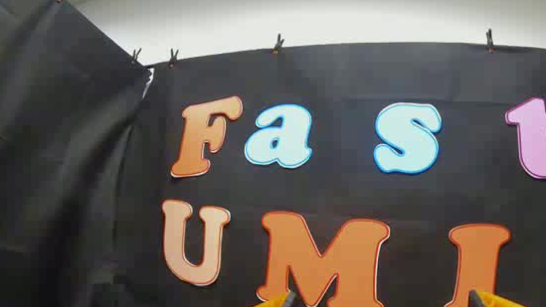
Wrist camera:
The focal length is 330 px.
Let me know the depth of the booth wall at pixel 383,89.
Answer: 38.1 in
Find the distance between the spot at 482,39 and the camera.
Answer: 37.9 in
Say the depth of the spot at 235,118.
Answer: 46.5 in
How far back from the lens is the spot at 152,11?
Answer: 107.2 in
Estimate the camera's range to the spot at 108,115.
Answer: 52.4 in
Give me the range from the camera to the spot at 541,139.
Answer: 27.5 in
